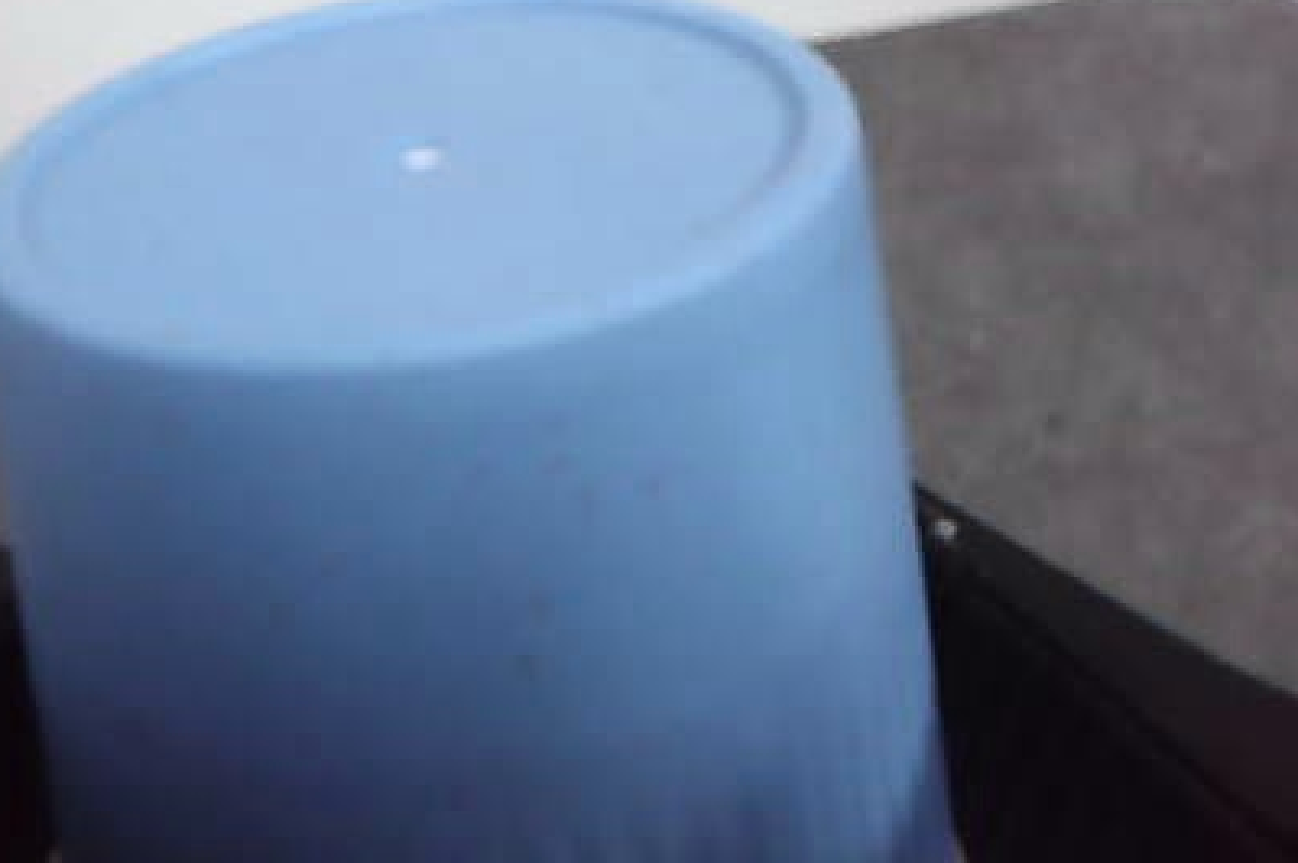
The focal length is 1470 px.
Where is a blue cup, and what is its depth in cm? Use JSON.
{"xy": [436, 335], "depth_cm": 7.5}
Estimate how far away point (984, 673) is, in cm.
11.0
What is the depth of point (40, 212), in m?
0.090
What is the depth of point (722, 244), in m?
0.081
